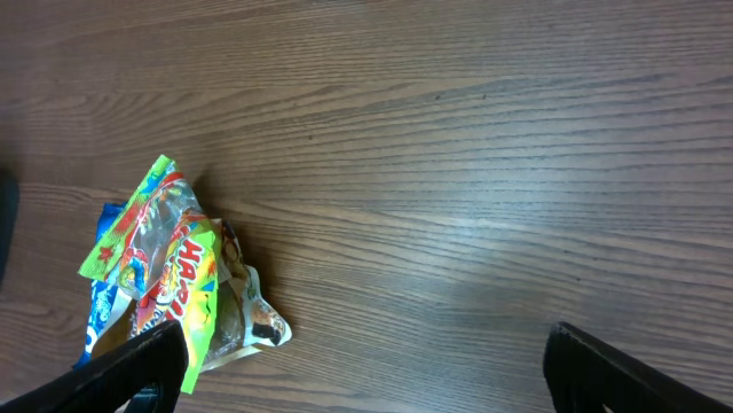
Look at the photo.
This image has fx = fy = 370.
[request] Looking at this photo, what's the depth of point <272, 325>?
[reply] Roughly 35 cm.
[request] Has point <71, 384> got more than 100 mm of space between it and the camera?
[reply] No.
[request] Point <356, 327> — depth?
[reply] Roughly 34 cm.
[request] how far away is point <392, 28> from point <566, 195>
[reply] Roughly 22 cm.
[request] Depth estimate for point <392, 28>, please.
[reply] Roughly 35 cm.
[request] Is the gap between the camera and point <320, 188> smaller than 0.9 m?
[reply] Yes.
